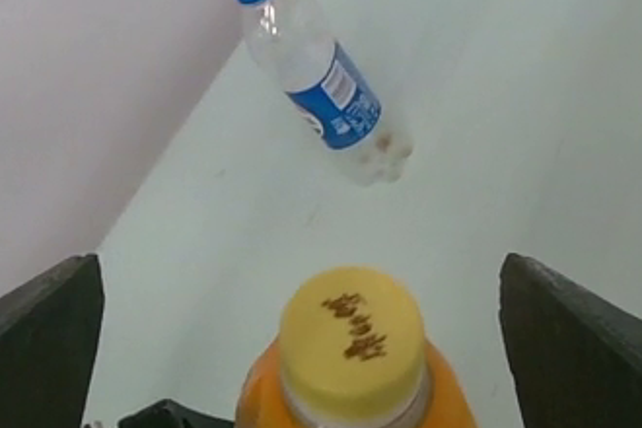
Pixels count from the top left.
<question>gripper needs to avoid the yellow cap seen at (349, 329) — move left or right?</question>
<answer>left</answer>
<question>Does the bottle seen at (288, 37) have to move farther from or closer to the camera to get to the yellow cap seen at (349, 329)?</question>
<answer>closer</answer>
<question>Tell me whether the bottle needs to go down or up in the image to reach the yellow cap seen at (349, 329).</question>
<answer>down</answer>
